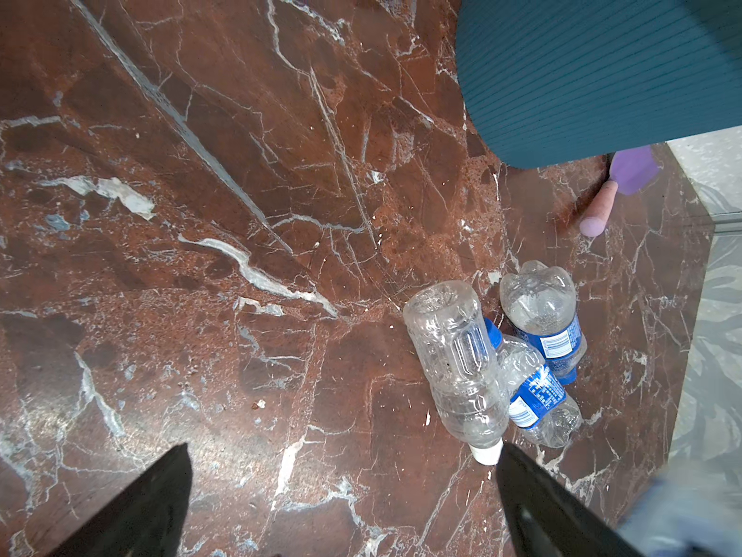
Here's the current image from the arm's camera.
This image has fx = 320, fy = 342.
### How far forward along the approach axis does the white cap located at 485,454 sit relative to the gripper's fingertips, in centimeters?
The white cap located at 485,454 is 13.1 cm ahead.

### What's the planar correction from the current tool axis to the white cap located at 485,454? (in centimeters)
The alignment correction needed for the white cap located at 485,454 in gripper coordinates is 13.2 cm to the right and 17.3 cm down.

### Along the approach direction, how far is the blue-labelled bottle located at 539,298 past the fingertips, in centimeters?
Around 19.0 cm forward.

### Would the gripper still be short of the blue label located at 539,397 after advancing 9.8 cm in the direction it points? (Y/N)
Y

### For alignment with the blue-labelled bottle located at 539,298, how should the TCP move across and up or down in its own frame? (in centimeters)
It's 18.2 cm to the right and 5.5 cm down.

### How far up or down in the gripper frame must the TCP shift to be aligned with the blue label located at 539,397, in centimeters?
The gripper's vertical error to the blue label located at 539,397, expressed in its own frame, is 14.9 cm down.

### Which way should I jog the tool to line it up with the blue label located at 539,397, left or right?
Right, judging by the image.

